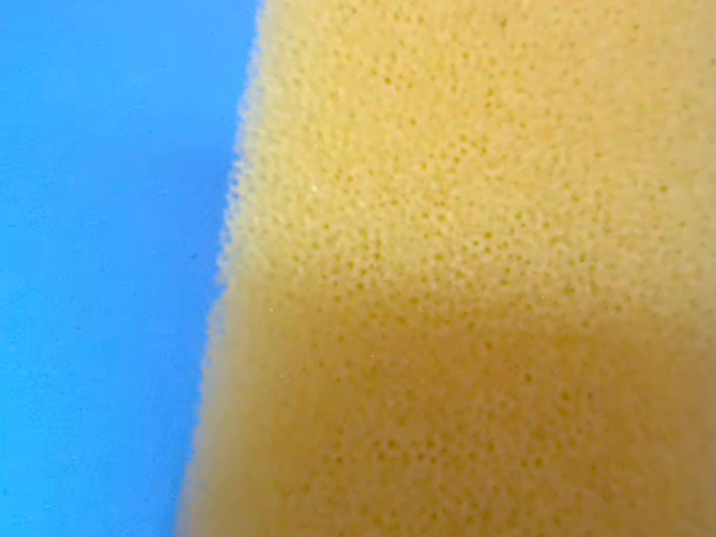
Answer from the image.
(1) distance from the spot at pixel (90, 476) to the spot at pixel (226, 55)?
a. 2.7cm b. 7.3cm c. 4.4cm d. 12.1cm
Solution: b
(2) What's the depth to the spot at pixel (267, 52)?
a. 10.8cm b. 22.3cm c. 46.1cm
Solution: a
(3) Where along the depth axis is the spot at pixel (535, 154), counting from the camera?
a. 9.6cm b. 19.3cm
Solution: a
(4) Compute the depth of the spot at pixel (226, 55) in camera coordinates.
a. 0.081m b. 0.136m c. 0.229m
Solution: b
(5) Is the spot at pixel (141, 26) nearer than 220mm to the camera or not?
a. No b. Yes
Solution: b
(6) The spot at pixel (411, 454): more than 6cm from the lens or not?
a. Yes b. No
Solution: a
